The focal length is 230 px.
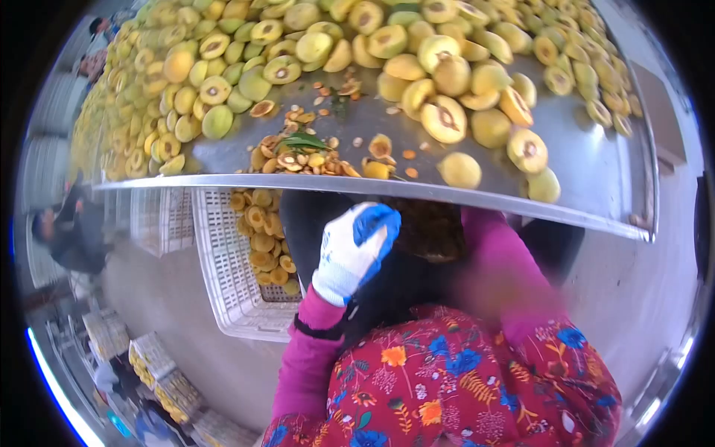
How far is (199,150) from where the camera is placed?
0.40 meters

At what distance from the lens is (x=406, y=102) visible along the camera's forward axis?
0.958 ft

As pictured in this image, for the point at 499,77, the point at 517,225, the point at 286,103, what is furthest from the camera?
the point at 517,225

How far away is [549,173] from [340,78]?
1.301ft

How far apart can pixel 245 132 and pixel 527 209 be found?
52.1 centimetres

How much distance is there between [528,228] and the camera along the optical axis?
43.0 centimetres

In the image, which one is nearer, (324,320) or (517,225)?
(324,320)

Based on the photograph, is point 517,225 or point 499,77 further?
point 517,225

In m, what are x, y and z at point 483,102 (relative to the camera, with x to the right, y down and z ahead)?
(0.179, -0.187, 0.271)

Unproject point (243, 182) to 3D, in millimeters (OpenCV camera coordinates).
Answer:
(-198, -75, 333)

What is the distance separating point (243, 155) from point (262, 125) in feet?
0.23

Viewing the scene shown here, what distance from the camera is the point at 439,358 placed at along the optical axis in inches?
8.40

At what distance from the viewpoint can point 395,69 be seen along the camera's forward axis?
276 mm

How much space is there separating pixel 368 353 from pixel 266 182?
282 mm

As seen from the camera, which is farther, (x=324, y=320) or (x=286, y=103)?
(x=286, y=103)

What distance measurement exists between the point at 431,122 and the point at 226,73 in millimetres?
423

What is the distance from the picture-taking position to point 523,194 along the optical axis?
0.33 meters

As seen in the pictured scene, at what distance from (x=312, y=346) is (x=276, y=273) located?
1.995 ft

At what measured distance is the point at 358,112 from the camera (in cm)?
34.5

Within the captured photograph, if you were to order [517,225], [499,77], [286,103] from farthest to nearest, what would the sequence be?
[517,225] → [286,103] → [499,77]

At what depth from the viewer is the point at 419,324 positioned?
0.28 metres

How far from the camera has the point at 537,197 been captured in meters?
0.29

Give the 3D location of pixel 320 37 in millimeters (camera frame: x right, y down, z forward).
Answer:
(-72, -318, 279)
